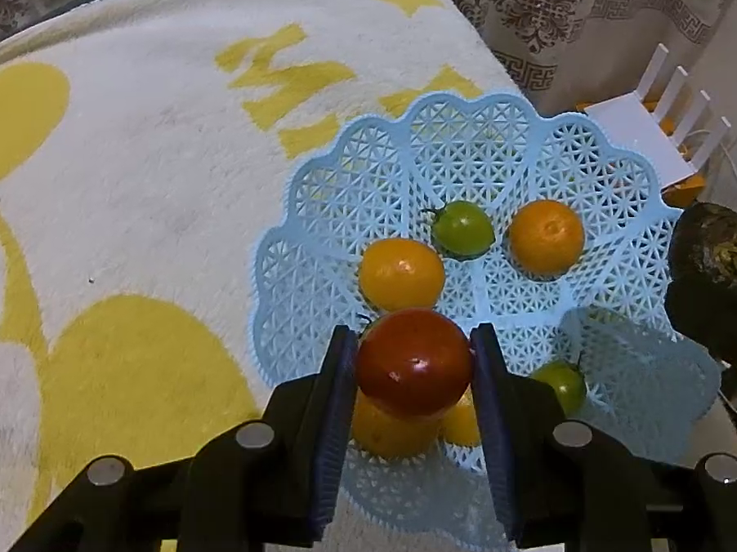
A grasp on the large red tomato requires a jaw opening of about 26 millimetres.
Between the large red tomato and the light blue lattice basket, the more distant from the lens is the light blue lattice basket.
